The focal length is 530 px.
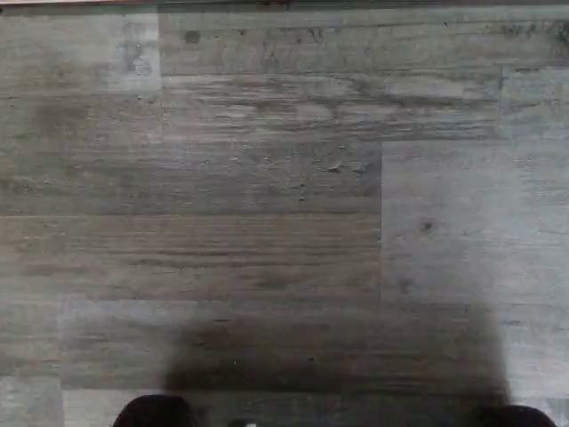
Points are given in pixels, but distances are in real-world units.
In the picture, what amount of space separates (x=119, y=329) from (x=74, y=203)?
160mm

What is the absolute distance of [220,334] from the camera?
64.2 centimetres

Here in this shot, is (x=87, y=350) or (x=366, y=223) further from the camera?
(x=87, y=350)

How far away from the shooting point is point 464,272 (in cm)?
60.8

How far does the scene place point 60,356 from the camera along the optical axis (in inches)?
26.08

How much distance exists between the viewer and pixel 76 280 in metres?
0.648

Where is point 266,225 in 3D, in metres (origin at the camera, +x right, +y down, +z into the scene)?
(-0.030, 0.003, 0.620)

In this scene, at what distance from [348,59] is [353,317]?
29.1 cm

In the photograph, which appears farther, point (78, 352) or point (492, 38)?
point (78, 352)

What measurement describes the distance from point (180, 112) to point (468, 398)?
1.537 ft

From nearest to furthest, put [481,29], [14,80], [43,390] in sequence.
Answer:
1. [481,29]
2. [14,80]
3. [43,390]

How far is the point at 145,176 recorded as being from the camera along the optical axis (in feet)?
2.047

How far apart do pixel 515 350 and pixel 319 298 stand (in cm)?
23.0

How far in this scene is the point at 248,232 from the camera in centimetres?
62.3

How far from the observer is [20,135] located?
0.629m

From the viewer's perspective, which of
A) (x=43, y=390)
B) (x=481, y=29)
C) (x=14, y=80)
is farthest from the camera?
(x=43, y=390)

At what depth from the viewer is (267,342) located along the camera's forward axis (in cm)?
63.9

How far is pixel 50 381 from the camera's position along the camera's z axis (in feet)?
2.192

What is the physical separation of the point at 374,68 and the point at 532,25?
16.9 centimetres

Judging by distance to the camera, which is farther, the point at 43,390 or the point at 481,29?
the point at 43,390

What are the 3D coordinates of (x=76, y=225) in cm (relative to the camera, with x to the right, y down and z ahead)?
(-25.5, 0.3, 63.8)

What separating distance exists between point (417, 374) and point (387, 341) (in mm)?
53

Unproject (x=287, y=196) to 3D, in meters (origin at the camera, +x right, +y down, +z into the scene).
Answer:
(-0.005, -0.031, 0.613)
